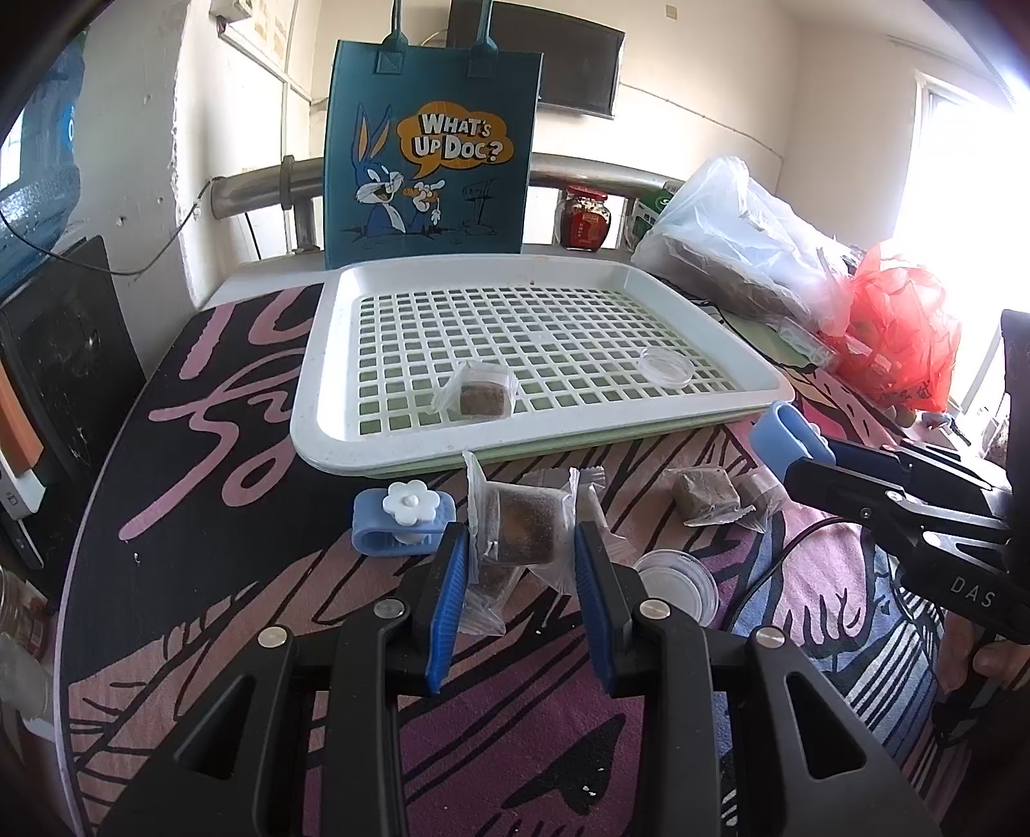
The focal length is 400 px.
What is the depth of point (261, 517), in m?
0.15
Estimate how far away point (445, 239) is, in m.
0.45
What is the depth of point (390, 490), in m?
0.15
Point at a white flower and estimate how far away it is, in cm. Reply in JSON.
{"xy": [412, 504], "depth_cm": 14.5}
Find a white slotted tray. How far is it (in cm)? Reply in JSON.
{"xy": [394, 326], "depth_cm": 27.8}
